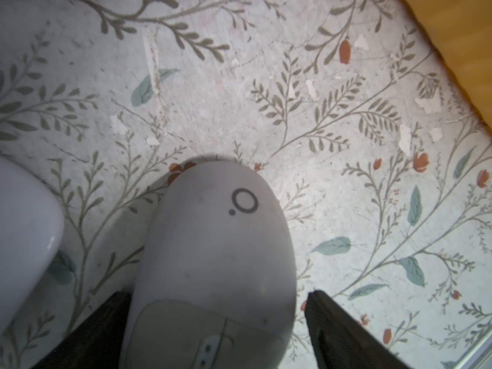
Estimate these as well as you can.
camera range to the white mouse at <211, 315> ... 6.4 centimetres.
